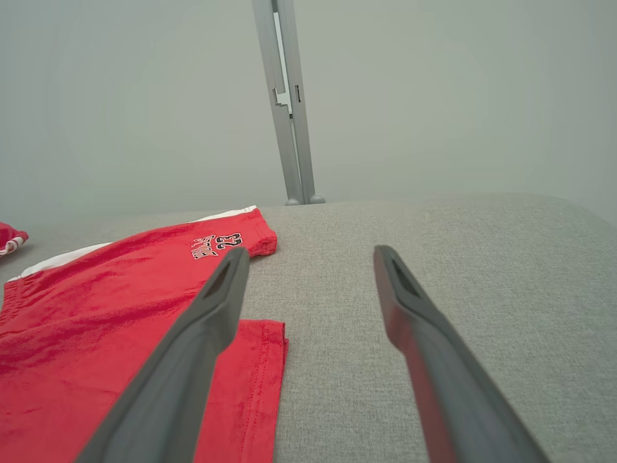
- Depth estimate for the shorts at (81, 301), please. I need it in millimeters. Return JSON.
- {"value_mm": 280}
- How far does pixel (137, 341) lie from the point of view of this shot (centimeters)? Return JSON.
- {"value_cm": 24.7}
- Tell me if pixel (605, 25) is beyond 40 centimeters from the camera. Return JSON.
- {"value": true}
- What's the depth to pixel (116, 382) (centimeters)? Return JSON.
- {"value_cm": 21.8}
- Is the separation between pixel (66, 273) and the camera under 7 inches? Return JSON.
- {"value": false}
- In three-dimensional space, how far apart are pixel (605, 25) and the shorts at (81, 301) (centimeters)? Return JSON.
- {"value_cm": 86.8}
